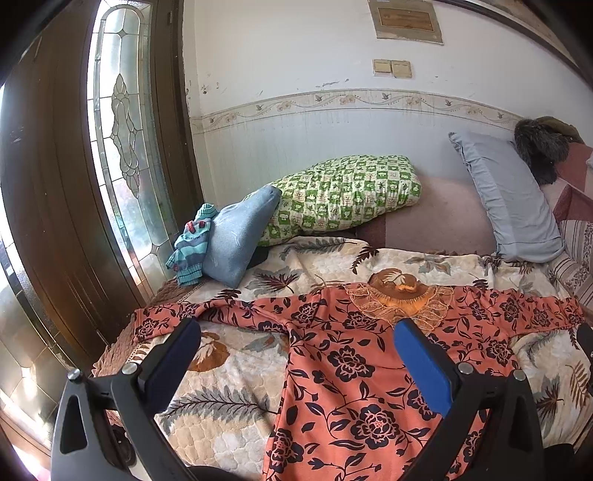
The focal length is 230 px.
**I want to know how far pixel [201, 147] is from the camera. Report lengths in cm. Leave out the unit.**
112.0

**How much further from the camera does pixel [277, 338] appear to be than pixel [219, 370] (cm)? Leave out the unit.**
6.2

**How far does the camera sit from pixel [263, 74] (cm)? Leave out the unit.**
86.4

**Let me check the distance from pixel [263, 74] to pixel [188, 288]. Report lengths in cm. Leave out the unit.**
104.3

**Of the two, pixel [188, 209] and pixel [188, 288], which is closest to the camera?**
pixel [188, 288]

